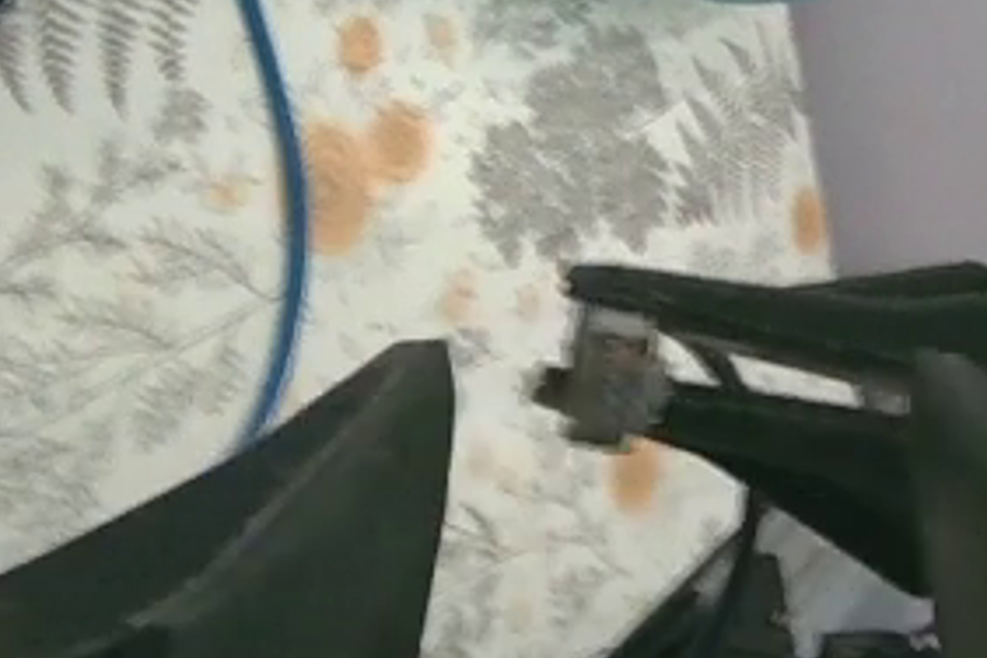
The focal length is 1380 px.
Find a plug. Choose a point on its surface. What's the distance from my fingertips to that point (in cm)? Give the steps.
Where the fingertips would meet: at (674, 378), depth: about 14.9 cm
Plug: at (603, 383), depth: about 16.6 cm
Ahead = object depth - fingertip depth = 16.6 - 14.9 = 1.7 cm
Right of the fingertips: about -0.9 cm
Down from the fingertips: about 0.3 cm
Straight-line distance = sqrt(ahead^2 + right^2 + down^2) = sqrt(1.7^2 + (-0.9)^2 + 0.3^2) = 1.9 cm
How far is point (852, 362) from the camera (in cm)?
16.8
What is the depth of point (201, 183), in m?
0.435
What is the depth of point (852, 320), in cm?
16.9
